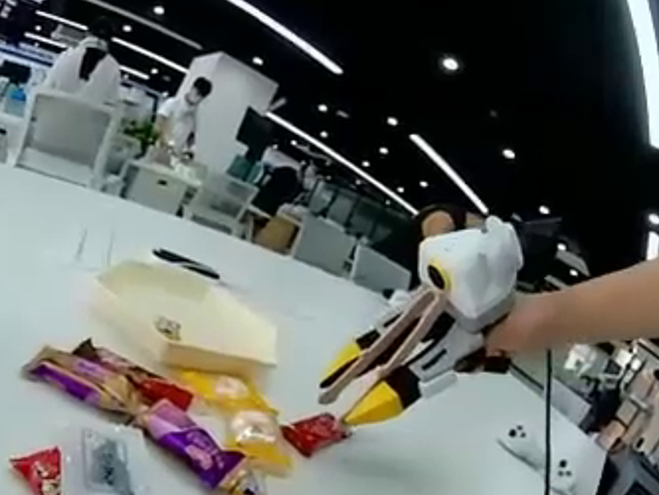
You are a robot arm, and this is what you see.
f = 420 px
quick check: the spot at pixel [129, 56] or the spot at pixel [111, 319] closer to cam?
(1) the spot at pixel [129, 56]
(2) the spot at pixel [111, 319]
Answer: (2)
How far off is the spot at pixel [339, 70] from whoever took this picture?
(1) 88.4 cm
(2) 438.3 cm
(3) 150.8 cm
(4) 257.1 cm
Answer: (2)
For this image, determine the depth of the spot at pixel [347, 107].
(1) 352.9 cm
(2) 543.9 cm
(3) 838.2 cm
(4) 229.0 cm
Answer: (2)
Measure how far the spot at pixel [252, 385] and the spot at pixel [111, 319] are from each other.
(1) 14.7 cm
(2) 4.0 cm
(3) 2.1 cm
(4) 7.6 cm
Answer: (1)
